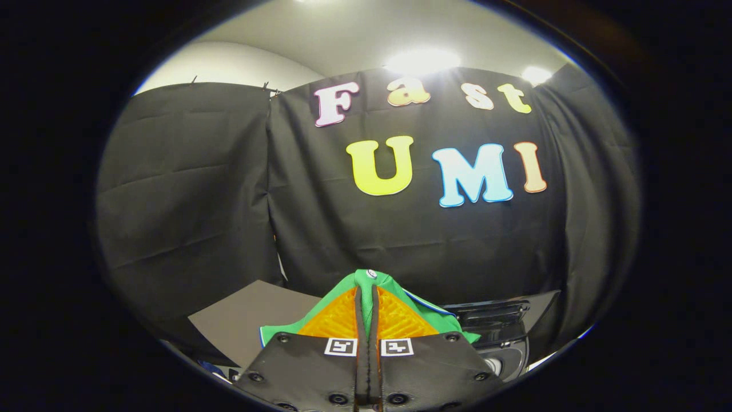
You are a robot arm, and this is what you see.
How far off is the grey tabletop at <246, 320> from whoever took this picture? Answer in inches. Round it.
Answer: 11 inches.
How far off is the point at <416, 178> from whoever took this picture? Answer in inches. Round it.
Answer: 33 inches.
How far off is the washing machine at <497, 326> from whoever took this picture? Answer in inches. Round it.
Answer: 10 inches.
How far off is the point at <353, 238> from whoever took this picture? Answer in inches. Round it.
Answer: 36 inches.
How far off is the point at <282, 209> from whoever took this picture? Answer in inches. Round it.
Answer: 37 inches.
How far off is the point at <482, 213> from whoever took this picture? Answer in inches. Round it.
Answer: 30 inches.
